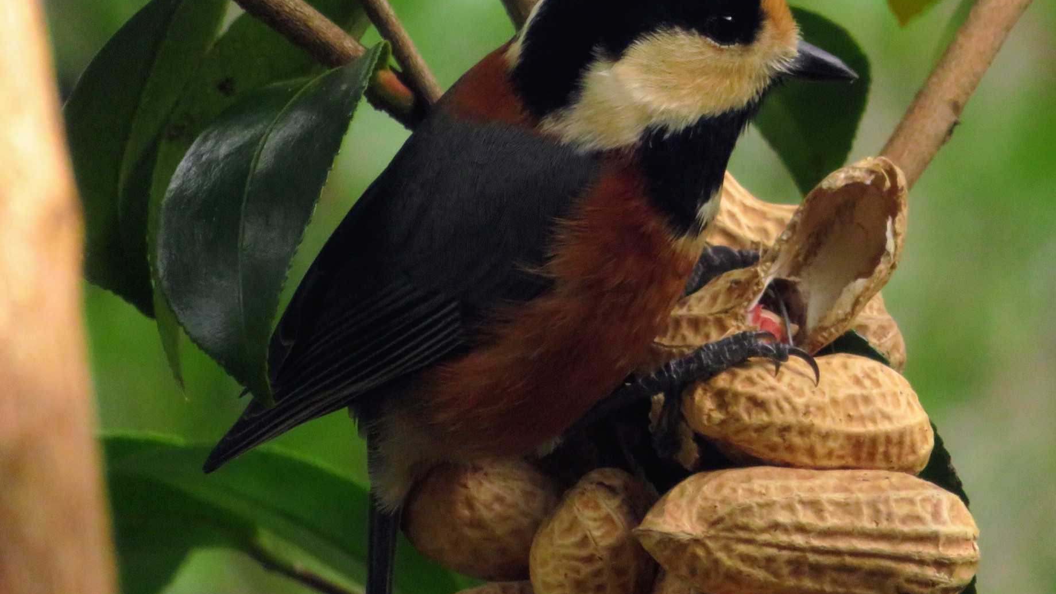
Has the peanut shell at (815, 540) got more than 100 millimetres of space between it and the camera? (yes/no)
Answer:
yes
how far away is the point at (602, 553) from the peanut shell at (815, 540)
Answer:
27 millimetres
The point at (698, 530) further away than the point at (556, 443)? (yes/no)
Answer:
no
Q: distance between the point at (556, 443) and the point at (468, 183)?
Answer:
39 millimetres
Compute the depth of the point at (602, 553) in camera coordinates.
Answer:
236 millimetres
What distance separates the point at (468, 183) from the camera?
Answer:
285 millimetres
